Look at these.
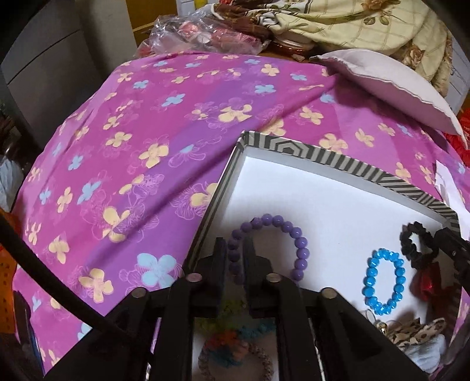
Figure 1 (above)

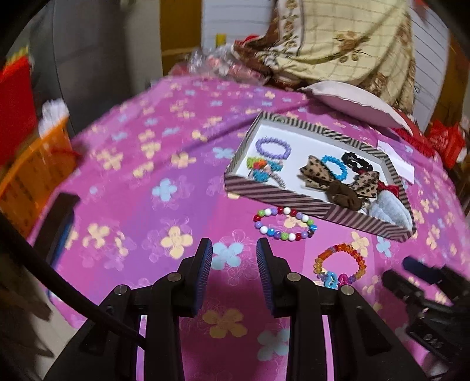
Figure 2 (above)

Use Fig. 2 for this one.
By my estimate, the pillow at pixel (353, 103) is 41.2 centimeters from the camera.
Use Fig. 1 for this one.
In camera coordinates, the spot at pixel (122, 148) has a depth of 21.1 centimeters.
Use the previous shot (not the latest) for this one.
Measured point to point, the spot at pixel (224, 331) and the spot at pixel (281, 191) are 12.9 centimeters apart.
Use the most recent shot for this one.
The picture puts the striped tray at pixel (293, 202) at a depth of 22.8 centimeters.
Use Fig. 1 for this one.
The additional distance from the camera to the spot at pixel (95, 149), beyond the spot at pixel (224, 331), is 12.1 centimeters.
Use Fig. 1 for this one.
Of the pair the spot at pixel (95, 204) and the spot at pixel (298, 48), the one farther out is the spot at pixel (298, 48).
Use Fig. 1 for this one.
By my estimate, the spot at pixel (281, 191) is 16.6 centimeters from the camera.
